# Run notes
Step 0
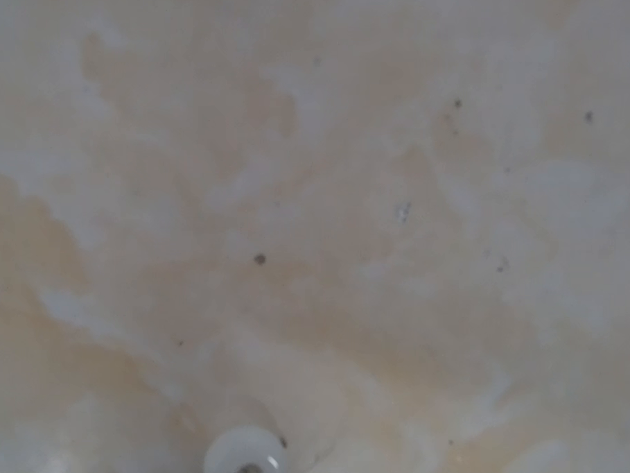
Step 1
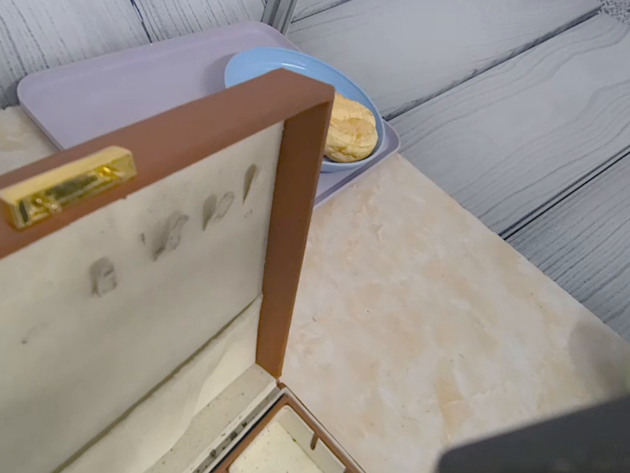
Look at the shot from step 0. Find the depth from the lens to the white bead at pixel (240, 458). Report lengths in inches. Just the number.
3.5
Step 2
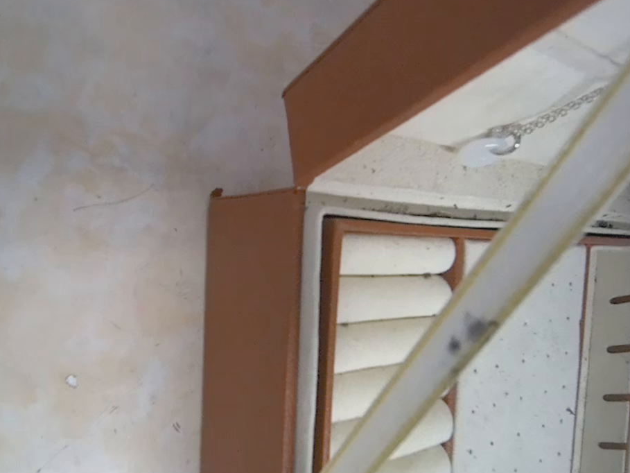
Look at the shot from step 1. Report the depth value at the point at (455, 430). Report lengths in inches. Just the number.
15.5
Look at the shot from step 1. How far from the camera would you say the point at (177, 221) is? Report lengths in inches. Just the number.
6.1
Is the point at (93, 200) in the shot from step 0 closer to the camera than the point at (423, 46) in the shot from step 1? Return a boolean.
True
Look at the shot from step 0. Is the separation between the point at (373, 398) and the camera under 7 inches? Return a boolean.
True
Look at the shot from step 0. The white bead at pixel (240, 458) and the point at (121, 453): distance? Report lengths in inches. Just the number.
0.9
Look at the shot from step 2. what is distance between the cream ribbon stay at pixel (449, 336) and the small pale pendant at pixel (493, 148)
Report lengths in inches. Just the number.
3.4
